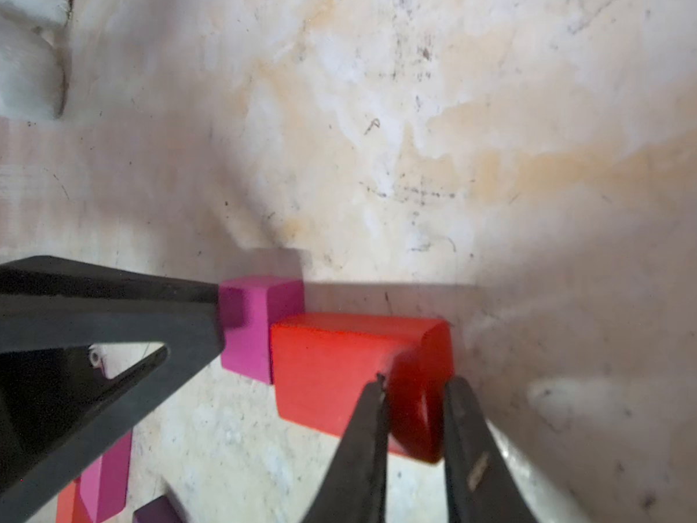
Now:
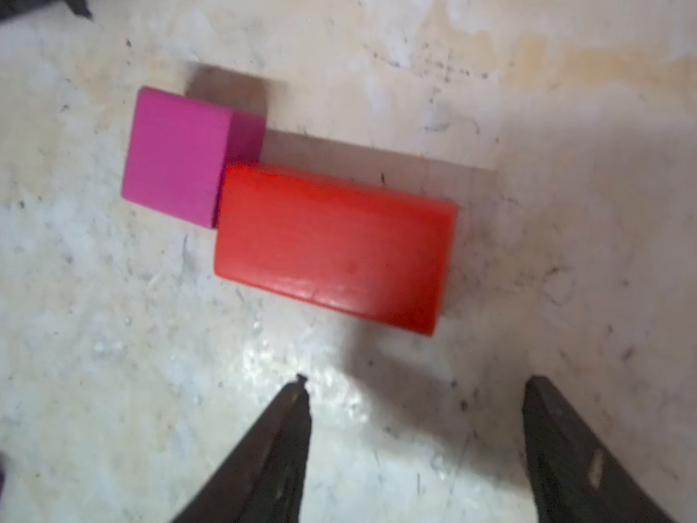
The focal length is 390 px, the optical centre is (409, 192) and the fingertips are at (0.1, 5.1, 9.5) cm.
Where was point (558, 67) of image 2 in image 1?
[515, 178]
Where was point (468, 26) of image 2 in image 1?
[432, 152]
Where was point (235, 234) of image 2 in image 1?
[284, 384]
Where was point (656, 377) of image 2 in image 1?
out of view
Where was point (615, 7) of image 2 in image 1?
[559, 109]
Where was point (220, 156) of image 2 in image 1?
[266, 319]
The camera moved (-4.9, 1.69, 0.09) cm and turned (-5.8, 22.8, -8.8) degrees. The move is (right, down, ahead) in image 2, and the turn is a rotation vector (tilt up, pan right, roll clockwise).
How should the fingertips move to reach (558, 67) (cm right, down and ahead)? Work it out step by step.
Same point in image 1: (515, 178)
Lens distortion: small
Without the rotation = (515, 178) rotated by (5.8, -22.8, 8.8) degrees = (362, 143)
Parallax in x = 362 − 558 = -196 px
Pixels from centre = 362 − 409 = -47 px
Depth = (focal length × move right − pixels from centre × move ahead) / parallax = (390 × (-4.9) − (-47) × 0.09) / (-196) = (-1911 − (-4.23)) / (-196) = -1906.77 / (-196) = 9.7 cm
Right of the camera ≈ 3.7 cm
Down from the camera ≈ -2.9 cm
Offset = (right, down, depth) − fingertips = (3.7, -2.9, 9.7) − (0.1, 5.1, 9.5) = (3.6, -8.0, 0.2) cm
Between the fingers? no
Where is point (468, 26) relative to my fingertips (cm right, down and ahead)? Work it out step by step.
Same point in image 1: (432, 152)
Lens distortion: small
Without the rotation = (432, 152) rotated by (5.8, -22.8, 8.8) degrees = (281, 100)
Parallax in x = 281 − 468 = -187 px
Pixels from centre = 281 − 409 = -128 px
Depth = (focal length × move right − pixels from centre × move ahead) / parallax = (390 × (-4.9) − (-128) × 0.09) / (-187) = (-1911 − (-11.52)) / (-187) = -1899.48 / (-187) = 10.2 cm
Right of the camera ≈ 1.6 cm
Down from the camera ≈ -4.0 cm
Offset = (right, down, depth) − fingertips = (1.6, -4.0, 10.2) − (0.1, 5.1, 9.5) = (1.5, -9.1, 0.7) cm
Between the fingers? no
